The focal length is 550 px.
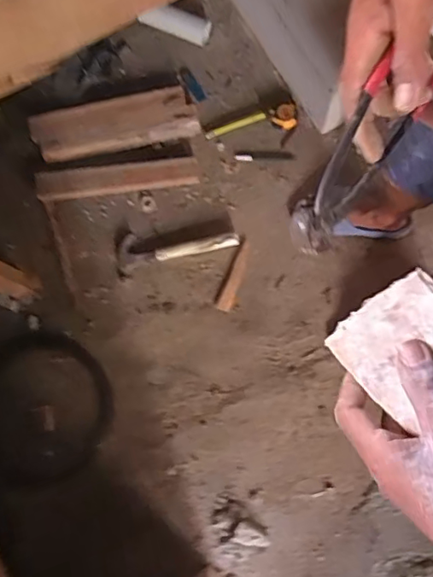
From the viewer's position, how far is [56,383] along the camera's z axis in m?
1.303

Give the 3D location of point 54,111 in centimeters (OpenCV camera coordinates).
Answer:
(-40.2, -43.9, 136.9)

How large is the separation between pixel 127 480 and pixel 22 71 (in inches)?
36.83

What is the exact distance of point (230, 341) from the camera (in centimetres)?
129.5

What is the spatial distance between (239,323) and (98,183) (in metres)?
0.477

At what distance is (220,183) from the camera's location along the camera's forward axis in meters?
1.360

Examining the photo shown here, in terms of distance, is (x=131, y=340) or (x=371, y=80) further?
(x=131, y=340)

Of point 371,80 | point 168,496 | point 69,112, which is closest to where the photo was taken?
point 371,80

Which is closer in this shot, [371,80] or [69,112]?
[371,80]

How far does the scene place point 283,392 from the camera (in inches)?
49.88

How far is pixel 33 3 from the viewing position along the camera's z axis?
51.0 cm

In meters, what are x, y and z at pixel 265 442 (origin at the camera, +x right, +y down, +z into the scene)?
(0.110, 0.347, 1.248)

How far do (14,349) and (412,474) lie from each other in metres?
1.163

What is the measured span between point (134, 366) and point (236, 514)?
0.399 metres

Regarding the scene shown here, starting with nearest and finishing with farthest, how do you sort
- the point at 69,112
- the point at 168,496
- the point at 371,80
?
the point at 371,80 < the point at 168,496 < the point at 69,112

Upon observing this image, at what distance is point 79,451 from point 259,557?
1.501 ft

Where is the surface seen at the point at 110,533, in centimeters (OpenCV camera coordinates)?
(-23.4, 54.3, 124.3)

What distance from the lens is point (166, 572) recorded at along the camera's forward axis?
122.0cm

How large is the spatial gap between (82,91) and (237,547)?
1137 mm

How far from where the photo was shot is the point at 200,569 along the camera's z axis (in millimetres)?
1202

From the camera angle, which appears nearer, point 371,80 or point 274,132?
point 371,80

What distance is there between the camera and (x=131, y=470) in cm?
125.6

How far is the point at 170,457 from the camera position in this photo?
1.253 meters
